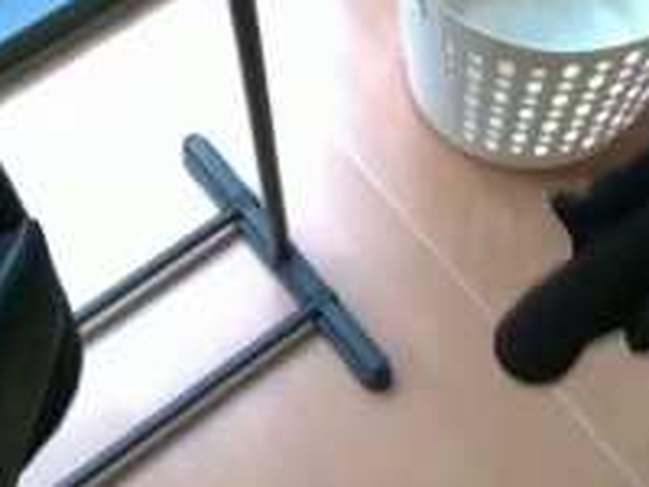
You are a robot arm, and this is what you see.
- So how much further back is the point at (85,176) than the point at (598,92), then?
- 0.22 m
- What's the distance to the point at (79,209) from the camera position?
- 1.39 m
- From the camera, how far is the point at (280,99)?
- 1.46 m
